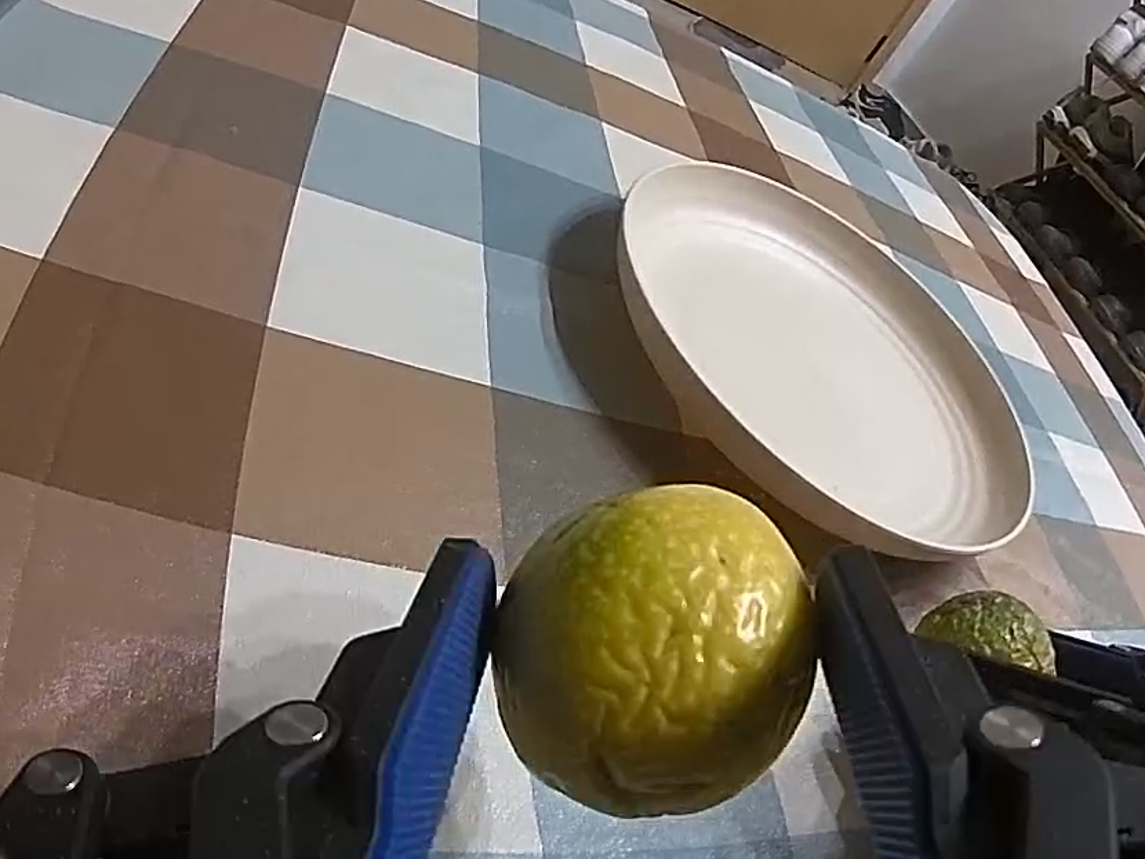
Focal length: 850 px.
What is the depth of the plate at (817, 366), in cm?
32.2
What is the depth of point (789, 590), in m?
0.108
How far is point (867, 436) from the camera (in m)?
0.324
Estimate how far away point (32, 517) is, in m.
0.134
